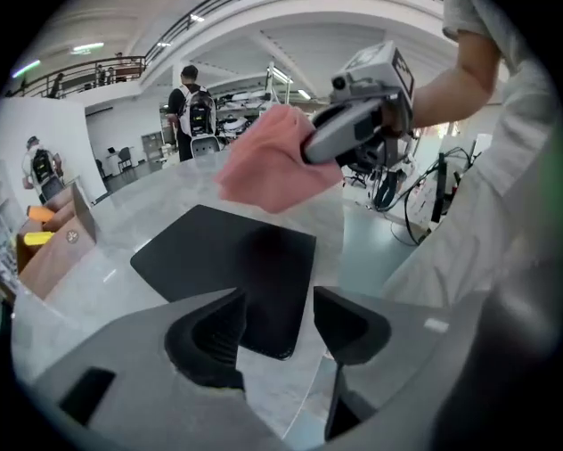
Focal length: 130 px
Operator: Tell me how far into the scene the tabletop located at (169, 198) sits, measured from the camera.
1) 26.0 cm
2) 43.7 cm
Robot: 1) 26.0 cm
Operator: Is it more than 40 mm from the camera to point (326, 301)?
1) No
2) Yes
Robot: 2) Yes
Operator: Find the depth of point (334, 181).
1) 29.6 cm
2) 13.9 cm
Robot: 2) 13.9 cm
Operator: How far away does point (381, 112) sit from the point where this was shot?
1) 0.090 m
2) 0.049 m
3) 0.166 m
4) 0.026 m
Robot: 1) 0.090 m
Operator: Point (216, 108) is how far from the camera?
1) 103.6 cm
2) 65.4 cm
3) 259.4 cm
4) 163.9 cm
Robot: 4) 163.9 cm
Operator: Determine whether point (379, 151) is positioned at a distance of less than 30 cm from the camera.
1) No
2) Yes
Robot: 2) Yes
